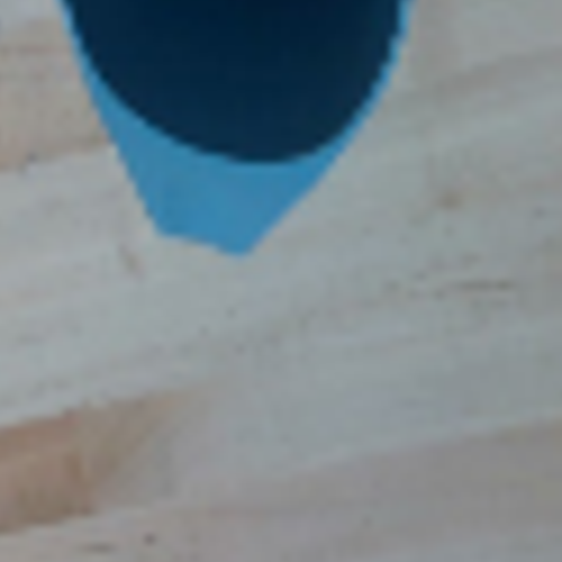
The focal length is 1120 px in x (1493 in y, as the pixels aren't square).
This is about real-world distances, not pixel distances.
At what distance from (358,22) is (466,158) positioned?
0.313 feet

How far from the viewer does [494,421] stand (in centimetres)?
40.3

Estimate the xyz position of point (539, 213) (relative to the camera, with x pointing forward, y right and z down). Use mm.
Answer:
(371, 87, -17)

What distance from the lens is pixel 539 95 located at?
356mm

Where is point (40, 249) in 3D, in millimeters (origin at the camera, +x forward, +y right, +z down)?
(390, -81, -8)

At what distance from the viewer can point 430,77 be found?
0.357 m

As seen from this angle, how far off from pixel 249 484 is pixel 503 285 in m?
0.111

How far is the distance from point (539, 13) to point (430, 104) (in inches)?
1.62

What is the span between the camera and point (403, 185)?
371 millimetres

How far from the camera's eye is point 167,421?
0.413m

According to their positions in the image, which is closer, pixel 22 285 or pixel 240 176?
pixel 240 176

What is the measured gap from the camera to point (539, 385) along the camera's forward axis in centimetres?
39.6

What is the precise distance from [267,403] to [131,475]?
56mm

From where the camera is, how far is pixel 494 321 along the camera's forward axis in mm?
388

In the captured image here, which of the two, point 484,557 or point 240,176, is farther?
point 484,557

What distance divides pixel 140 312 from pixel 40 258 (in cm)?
3.6

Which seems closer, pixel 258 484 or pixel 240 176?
pixel 240 176

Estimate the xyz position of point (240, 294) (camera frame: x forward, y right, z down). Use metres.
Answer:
(0.391, -0.014, 0.003)

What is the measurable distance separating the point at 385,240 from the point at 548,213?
0.182ft

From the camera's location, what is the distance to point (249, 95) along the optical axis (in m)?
0.279

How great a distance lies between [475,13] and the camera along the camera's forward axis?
0.348 m
